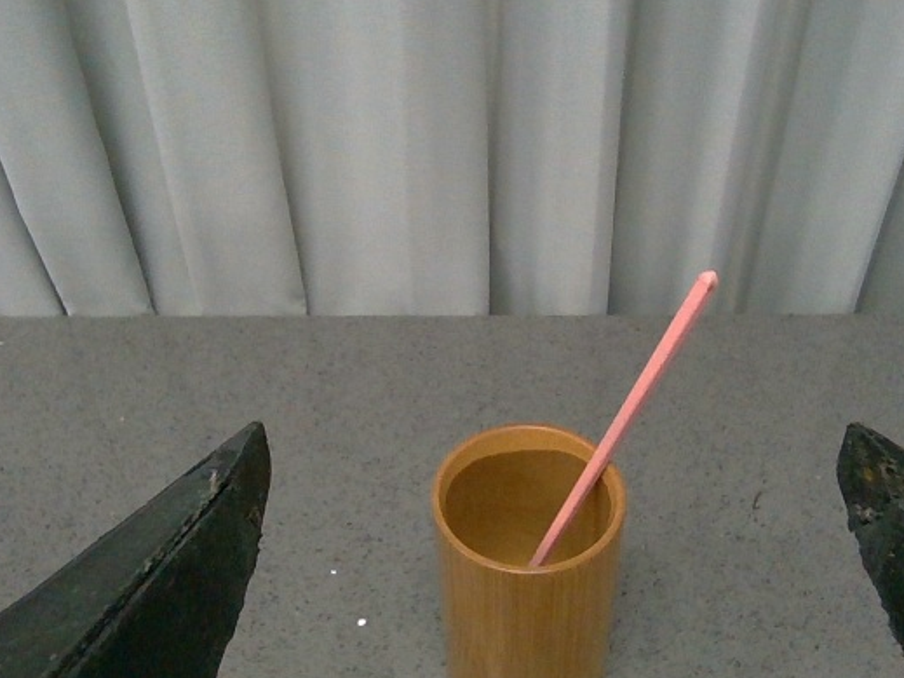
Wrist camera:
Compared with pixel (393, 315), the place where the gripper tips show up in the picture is lower.
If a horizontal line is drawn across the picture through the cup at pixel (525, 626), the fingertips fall above it.
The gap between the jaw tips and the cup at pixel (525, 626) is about 21.2 centimetres.
